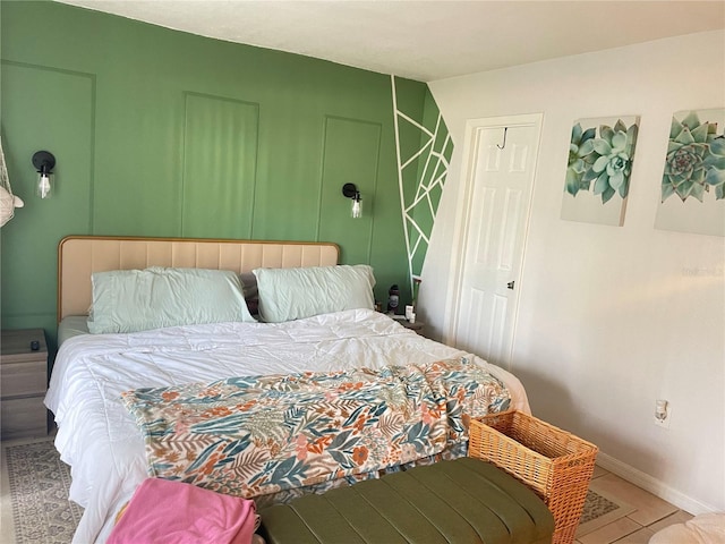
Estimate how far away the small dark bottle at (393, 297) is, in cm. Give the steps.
Endpoints: (395, 284), (392, 313)
Real span ≈ 23.9 cm
Span in the image = √((395 - 392)² + (313 - 284)²) = 29 px
Focal length ≈ 550 px
Depth = focal length · real span / span in the image = 550 · 23.9 / 29 = 453.3 cm
